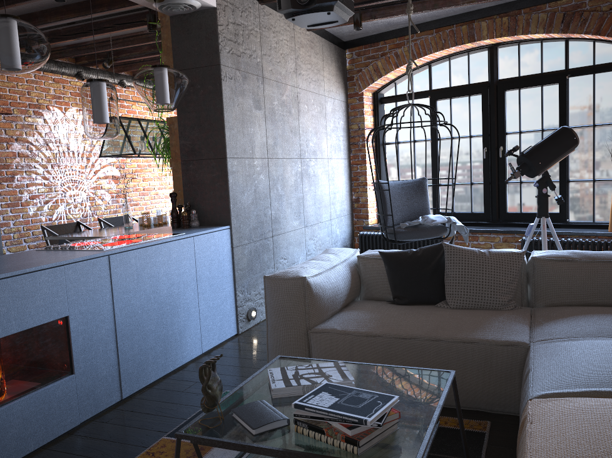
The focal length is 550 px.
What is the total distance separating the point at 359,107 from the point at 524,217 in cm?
227

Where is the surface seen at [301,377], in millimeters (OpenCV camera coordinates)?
(-18, 557, 2081)

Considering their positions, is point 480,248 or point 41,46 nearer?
point 41,46

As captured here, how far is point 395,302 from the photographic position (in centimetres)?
331

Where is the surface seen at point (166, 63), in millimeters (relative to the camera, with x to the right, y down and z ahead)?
(-1095, -1304, 4364)

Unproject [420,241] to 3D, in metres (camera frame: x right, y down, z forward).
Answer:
(1.24, 0.14, 6.00)

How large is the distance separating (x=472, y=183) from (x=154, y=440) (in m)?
4.60

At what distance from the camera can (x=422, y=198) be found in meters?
4.93

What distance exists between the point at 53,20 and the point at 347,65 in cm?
329

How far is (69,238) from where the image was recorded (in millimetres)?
5056

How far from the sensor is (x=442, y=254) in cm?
325

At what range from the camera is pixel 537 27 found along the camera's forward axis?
5232 mm

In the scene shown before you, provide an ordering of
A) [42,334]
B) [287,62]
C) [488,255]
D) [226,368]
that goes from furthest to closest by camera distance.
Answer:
[287,62], [226,368], [488,255], [42,334]

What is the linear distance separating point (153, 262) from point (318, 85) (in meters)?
3.21

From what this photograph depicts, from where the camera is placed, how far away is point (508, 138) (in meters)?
41.2

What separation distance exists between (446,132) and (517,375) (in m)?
42.0

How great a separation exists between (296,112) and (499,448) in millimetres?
3689

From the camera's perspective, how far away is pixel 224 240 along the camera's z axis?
405cm

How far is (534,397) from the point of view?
198 centimetres

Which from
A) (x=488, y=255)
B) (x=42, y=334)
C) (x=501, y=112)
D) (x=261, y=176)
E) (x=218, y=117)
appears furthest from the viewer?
(x=501, y=112)

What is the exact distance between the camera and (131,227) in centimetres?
568

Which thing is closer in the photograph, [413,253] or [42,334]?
[42,334]
